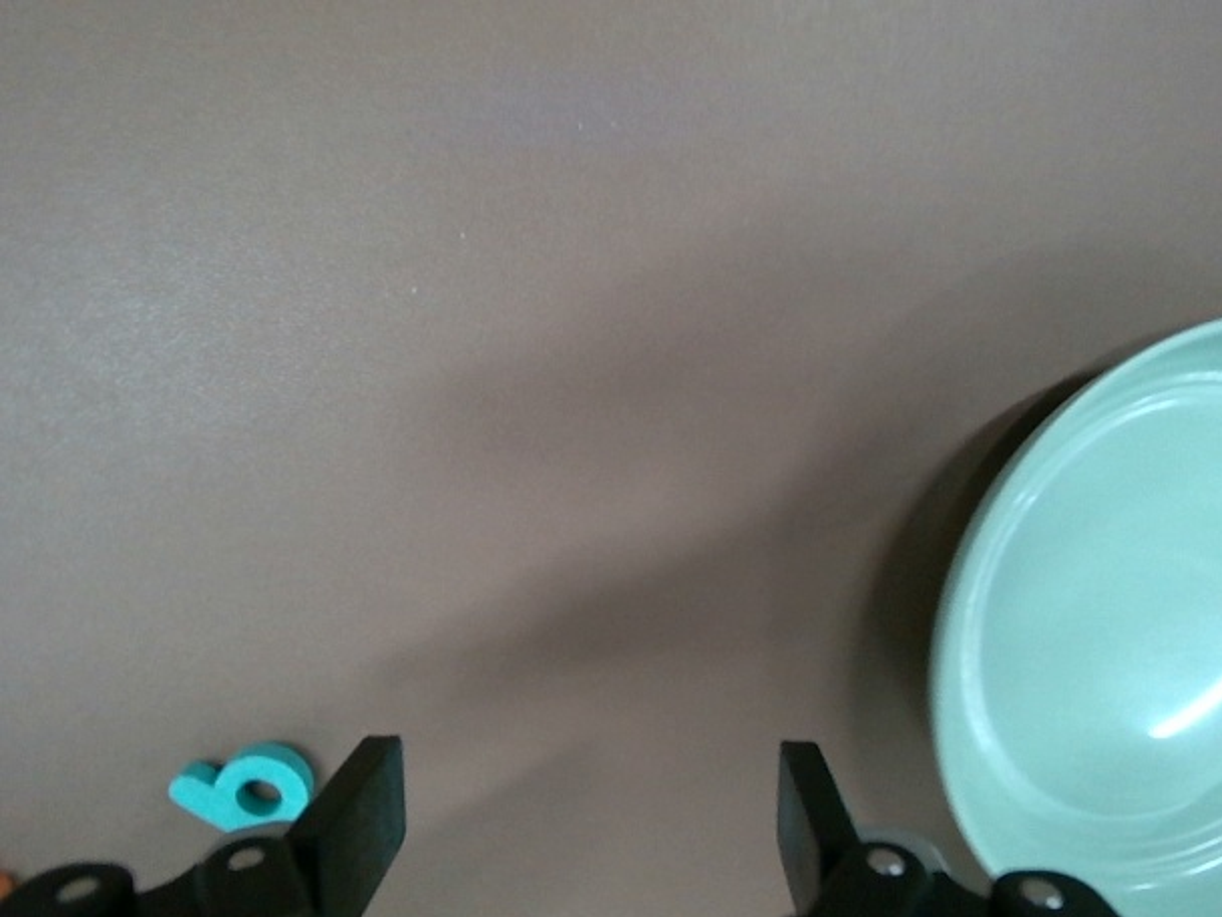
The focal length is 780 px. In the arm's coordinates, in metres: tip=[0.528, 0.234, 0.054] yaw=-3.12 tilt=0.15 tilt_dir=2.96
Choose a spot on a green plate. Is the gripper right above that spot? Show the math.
Green plate: at (1110, 668)
Spot straight below the gripper: (576, 665)
Gap right in the image ≈ 0.171 m
Gap up in the image ≈ -0.013 m
Image right, in the arm's axes = (cos(yaw), sin(yaw)) = (cos(-3.12), sin(-3.12)) = (-1.000, -0.022)
Image up, in the arm's axes = (-sin(yaw), cos(yaw)) = (0.022, -1.000)
Move = gap right * image right + gap up * image up = 0.171 * (-1.000, -0.022) + (-0.013) * (0.022, -1.000) = (-0.171, 0.009) m
New position = tip + move = (0.528, 0.234) + (-0.171, 0.009) = (0.357, 0.243) m
Distance to move = sqrt((-0.171)^2 + 0.009^2) = 0.171 m
Lined up (within 0.02 m)? 0.171 >= 0.02, so no
